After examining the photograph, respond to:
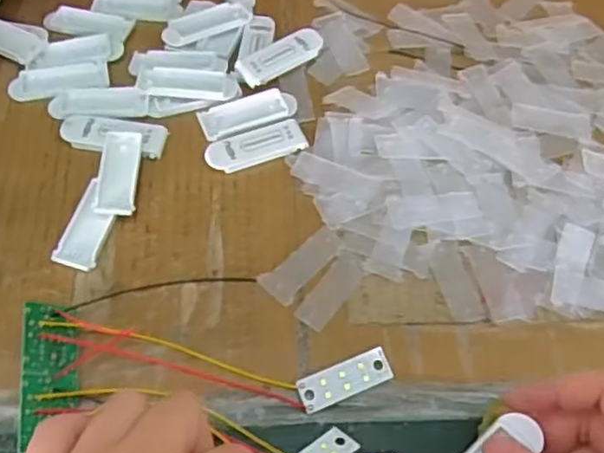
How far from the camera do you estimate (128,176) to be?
0.36 m

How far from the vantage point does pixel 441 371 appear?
12.98 inches

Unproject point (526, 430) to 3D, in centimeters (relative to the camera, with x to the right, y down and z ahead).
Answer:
(8.7, 7.9, 26.1)

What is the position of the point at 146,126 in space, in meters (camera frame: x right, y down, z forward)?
(-0.088, -0.057, 0.382)

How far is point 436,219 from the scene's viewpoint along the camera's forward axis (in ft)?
1.18

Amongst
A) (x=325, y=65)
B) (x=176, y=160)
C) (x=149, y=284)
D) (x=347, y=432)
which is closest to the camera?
(x=347, y=432)

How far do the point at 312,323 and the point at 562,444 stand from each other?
12.7 cm

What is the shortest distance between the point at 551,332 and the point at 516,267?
37mm

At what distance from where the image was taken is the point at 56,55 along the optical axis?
41.2 centimetres

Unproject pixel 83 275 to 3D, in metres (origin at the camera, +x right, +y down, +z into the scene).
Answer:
(-0.111, 0.025, 0.342)

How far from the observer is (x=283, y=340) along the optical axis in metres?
0.33

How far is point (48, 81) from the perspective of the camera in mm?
400

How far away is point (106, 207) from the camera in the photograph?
351 millimetres

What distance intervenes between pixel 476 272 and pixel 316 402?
112mm

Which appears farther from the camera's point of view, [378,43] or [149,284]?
[378,43]

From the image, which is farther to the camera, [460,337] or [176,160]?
[176,160]

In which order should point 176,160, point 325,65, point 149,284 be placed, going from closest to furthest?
point 149,284 → point 176,160 → point 325,65

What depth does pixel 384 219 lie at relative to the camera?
364 mm

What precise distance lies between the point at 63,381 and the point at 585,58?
37.6 centimetres

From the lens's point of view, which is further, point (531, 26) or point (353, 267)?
point (531, 26)

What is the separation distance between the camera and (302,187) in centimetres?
37.2

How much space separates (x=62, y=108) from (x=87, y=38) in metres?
0.06

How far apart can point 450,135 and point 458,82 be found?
0.05 meters
